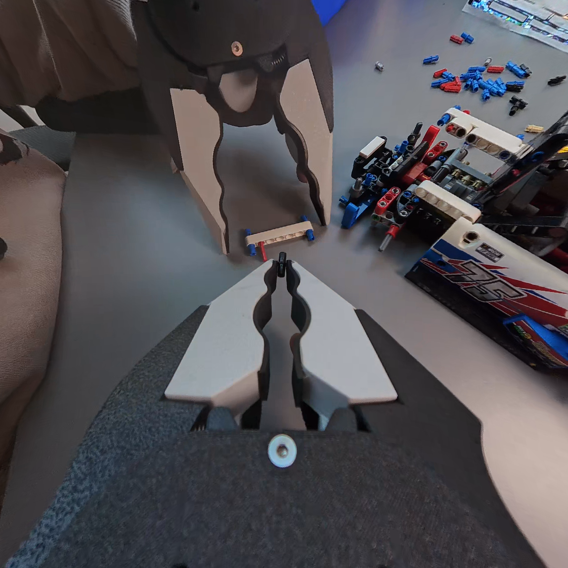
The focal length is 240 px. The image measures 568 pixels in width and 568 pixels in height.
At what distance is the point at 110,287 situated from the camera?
0.187m

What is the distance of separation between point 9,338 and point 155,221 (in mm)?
122

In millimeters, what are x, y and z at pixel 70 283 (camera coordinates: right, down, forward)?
(-170, -1, 190)

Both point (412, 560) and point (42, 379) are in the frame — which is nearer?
point (412, 560)

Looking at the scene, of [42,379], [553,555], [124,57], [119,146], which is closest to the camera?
[553,555]

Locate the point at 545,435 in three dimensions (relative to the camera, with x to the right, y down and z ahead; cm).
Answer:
(15.2, 8.8, 13.8)

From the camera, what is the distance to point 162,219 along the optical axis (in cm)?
21.0

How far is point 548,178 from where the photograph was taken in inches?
5.89

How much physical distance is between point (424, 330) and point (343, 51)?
34.4 cm

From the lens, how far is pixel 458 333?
0.531 feet

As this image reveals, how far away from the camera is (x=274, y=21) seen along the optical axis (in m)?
0.125

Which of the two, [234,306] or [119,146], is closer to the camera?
[234,306]

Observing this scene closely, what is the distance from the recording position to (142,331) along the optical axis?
0.173m

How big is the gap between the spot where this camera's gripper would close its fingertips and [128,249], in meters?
0.139

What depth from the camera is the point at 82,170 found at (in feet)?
0.774

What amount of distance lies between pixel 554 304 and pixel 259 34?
0.212 m

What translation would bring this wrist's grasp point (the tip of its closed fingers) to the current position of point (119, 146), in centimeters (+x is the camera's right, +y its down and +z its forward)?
(-17.0, -12.8, 9.4)

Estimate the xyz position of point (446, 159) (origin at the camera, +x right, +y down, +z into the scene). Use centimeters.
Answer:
(12.7, -9.7, 18.6)

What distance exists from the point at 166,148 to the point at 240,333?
24.6 centimetres

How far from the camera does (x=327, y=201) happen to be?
0.180m

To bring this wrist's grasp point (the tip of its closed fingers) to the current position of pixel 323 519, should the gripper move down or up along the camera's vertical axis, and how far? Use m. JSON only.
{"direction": "down", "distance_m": 0.055}

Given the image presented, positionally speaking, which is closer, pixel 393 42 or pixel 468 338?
pixel 468 338

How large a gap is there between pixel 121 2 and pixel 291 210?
18.7cm

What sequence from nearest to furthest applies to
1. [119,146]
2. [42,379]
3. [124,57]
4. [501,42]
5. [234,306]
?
[234,306] → [42,379] → [124,57] → [119,146] → [501,42]

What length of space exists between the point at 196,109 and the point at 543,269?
210mm

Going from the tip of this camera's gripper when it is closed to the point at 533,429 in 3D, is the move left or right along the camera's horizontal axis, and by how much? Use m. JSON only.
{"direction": "right", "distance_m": 0.146}

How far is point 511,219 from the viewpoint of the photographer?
0.426 ft
